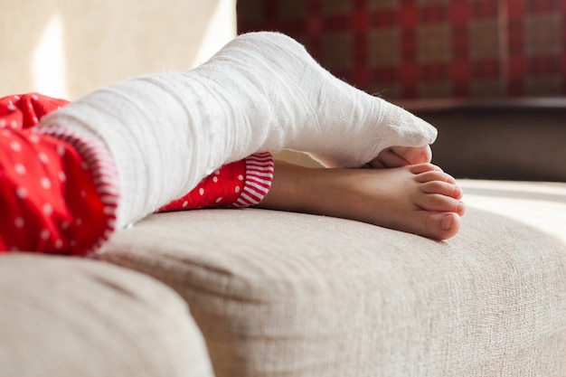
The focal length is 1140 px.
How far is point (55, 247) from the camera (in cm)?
75.7
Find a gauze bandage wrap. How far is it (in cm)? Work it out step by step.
Location: (231, 119)
Edge pixels: (42, 122), (429, 125)
Apparent size = sqrt((429 - 42)^2 + (125 - 122)^2) = 387 px
Physical size: about 31.0 cm
Distance from the camera = focal length * physical size / apparent size = 1140 * 31.0 / 387 = 91.3 cm
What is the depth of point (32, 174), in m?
0.737
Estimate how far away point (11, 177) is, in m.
0.724
